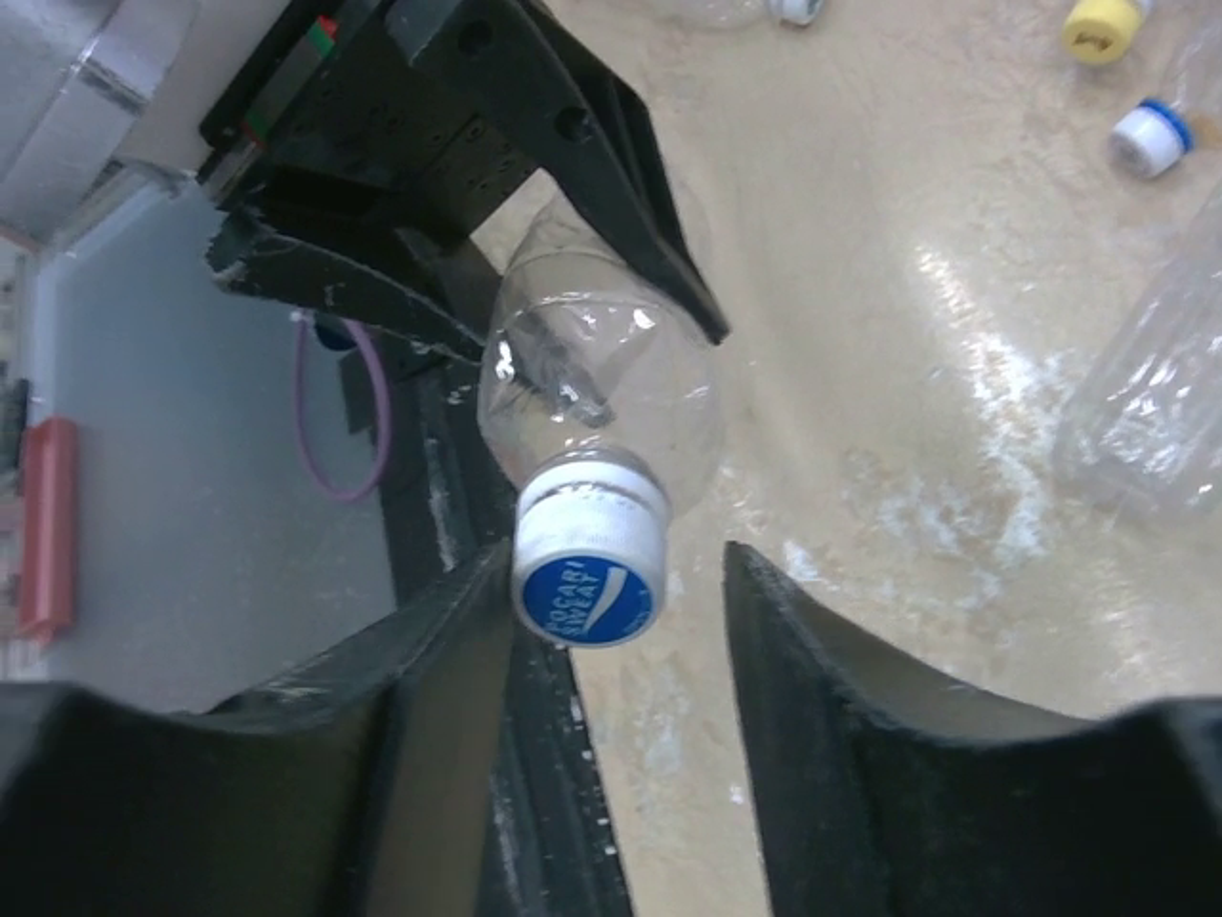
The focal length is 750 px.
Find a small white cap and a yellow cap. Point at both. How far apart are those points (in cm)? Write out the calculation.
Small white cap: pixel (1148, 144), depth ≈ 32.6 cm
Yellow cap: pixel (1083, 39), depth ≈ 34.2 cm
Gap in the image plane ≈ 5.9 cm
Depth gap = 34.2 − 32.6 = 1.6 cm
Straight-line distance = √(gap in the image plane² + depth gap²) = √(5.9² + 1.6²) = 6.1 cm
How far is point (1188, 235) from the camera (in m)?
0.301
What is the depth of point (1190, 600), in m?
0.302
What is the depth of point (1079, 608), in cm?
31.9
